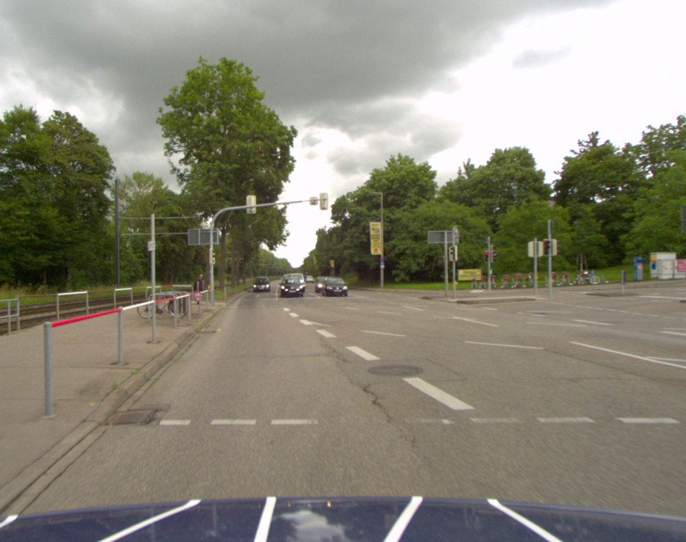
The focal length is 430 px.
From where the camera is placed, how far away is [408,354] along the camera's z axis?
8.44m

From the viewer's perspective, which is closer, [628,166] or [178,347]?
[178,347]

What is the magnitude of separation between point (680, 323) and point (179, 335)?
13465 mm

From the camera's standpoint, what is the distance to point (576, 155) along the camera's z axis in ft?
191

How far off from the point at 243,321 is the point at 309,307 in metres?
4.52

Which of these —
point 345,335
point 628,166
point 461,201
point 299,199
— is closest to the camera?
point 345,335

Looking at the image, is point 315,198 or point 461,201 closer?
point 315,198

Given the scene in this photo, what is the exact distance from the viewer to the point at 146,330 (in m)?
12.3

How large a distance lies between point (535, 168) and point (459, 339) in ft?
156

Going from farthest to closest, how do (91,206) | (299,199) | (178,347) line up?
1. (91,206)
2. (299,199)
3. (178,347)

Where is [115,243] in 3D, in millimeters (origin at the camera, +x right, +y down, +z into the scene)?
(-24000, -2822, 41794)

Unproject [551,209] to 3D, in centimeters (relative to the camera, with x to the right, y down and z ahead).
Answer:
(1775, -539, 4212)

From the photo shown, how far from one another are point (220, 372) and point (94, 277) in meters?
37.6

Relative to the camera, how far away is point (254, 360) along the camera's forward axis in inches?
334

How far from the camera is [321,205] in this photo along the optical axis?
25.5 m

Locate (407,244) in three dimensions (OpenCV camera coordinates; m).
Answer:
(7.41, -3.22, 56.10)

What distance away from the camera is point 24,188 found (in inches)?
984

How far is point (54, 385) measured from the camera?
227 inches

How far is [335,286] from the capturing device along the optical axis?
31442mm

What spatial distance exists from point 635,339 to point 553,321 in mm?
3666

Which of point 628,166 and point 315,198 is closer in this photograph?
point 315,198

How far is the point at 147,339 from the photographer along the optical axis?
34.4ft

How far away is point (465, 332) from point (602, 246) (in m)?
48.3
